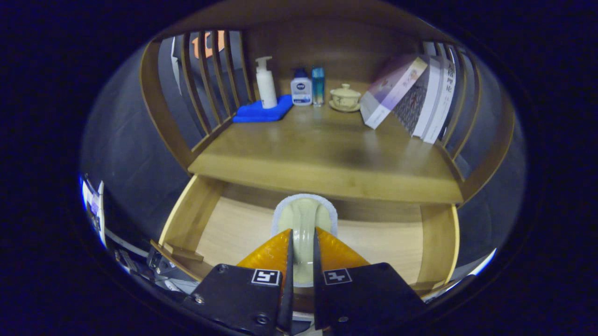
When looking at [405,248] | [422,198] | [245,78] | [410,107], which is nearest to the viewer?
[422,198]

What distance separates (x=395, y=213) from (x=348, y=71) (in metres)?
0.438

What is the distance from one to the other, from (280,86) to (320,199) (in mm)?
426

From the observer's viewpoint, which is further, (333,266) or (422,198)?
(422,198)

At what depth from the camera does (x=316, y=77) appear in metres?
0.325

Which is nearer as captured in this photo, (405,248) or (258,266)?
(258,266)

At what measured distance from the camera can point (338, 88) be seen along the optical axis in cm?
37.3

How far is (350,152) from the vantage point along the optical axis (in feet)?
0.801

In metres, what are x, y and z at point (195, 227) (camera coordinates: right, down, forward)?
(-0.231, 0.141, 0.234)

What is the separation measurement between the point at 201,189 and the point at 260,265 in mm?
264

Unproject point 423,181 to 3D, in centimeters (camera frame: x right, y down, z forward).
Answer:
(19.9, 2.2, 18.7)

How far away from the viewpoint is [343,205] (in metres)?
0.300

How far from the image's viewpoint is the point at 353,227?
262 millimetres

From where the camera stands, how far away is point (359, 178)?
20.3 cm

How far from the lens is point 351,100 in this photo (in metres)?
0.328

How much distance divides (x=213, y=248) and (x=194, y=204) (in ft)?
0.376

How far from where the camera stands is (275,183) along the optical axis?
0.206 meters

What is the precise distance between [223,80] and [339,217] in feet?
1.516

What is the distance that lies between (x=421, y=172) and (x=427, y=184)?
2.7 centimetres

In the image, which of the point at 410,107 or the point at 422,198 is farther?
the point at 410,107

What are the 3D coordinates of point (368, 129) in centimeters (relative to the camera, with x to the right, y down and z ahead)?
(14.6, -10.4, 30.1)

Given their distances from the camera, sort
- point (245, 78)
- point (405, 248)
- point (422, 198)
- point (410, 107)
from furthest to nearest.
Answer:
point (245, 78), point (410, 107), point (405, 248), point (422, 198)

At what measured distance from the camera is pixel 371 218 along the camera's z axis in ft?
0.894
